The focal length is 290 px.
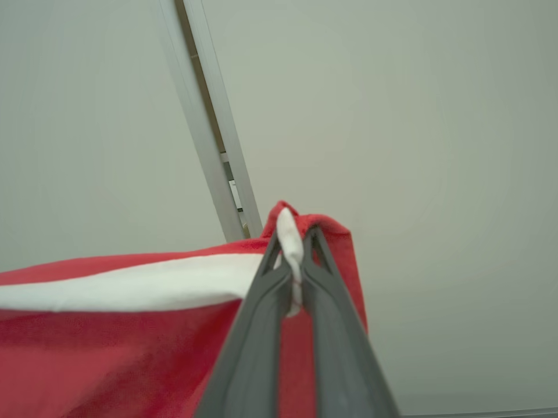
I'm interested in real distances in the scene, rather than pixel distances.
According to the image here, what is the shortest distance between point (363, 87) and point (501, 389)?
0.71m

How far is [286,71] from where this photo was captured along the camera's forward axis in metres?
0.48

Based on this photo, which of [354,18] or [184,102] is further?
[184,102]

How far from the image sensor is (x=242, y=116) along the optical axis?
0.52 metres

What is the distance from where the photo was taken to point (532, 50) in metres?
0.40

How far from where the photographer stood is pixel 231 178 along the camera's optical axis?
57.9 cm

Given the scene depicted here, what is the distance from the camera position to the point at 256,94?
49.8cm

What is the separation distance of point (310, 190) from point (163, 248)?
1.152ft

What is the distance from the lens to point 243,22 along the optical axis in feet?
1.53

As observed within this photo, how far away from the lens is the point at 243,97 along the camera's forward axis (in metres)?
0.50

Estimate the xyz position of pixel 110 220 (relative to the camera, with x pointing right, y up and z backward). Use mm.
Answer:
(-372, -25, -637)

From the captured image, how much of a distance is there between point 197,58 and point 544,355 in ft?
2.95

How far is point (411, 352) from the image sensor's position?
0.61m

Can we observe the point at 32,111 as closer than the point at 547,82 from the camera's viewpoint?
No

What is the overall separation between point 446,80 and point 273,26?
0.29 meters

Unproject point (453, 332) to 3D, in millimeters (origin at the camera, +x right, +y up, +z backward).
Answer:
(362, -256, -579)

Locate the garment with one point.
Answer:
[89,348]
